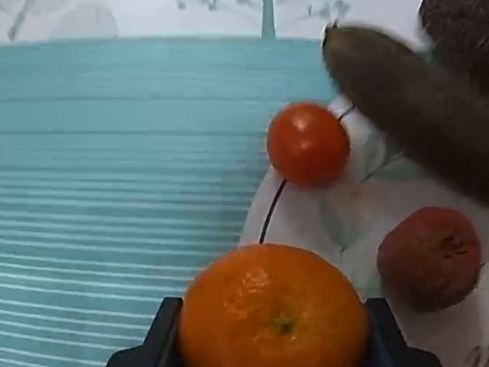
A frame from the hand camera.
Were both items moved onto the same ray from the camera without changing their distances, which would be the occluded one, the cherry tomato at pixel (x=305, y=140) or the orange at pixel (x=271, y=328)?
the cherry tomato
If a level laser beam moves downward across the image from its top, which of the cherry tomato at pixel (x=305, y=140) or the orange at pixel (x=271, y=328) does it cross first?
the cherry tomato
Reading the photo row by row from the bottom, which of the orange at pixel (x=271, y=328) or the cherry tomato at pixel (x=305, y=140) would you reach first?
the orange
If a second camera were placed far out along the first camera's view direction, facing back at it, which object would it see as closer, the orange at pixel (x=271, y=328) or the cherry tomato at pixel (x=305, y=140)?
the cherry tomato
